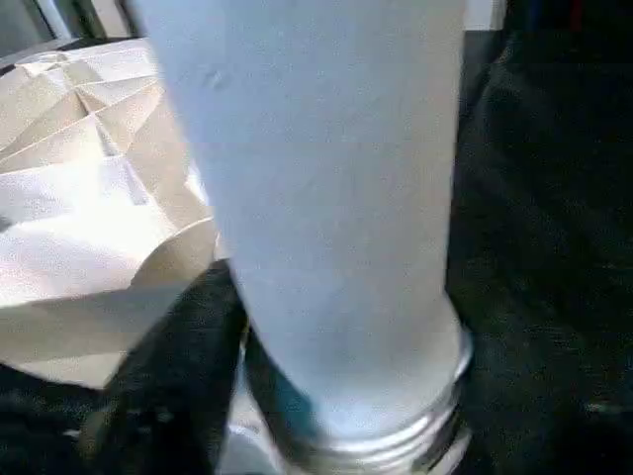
How far off is the surface at (17, 184) from whoever took this picture? Round it. 30 centimeters
